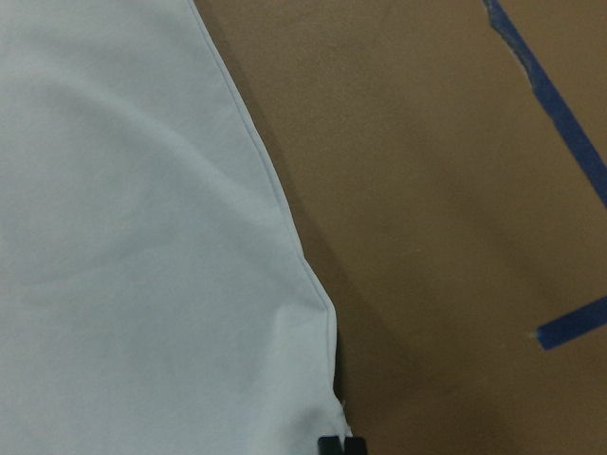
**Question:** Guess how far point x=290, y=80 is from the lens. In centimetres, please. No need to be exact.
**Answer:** 23 cm

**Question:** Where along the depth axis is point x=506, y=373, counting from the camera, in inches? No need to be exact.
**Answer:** 7 in

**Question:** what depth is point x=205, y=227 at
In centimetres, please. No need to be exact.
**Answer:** 22 cm

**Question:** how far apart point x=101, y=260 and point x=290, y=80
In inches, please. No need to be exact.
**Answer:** 5 in

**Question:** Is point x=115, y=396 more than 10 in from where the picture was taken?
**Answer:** no

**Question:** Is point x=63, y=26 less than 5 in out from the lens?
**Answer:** no

